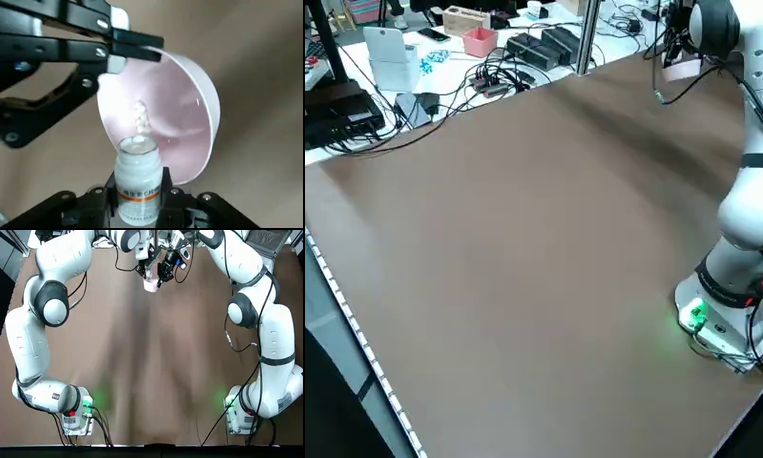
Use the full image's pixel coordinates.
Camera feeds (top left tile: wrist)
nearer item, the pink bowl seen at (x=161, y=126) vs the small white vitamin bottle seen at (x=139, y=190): the small white vitamin bottle
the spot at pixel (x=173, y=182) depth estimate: 156 mm
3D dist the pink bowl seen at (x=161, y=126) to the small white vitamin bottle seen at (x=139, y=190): 103 mm
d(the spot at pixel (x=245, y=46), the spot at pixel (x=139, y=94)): 290 mm
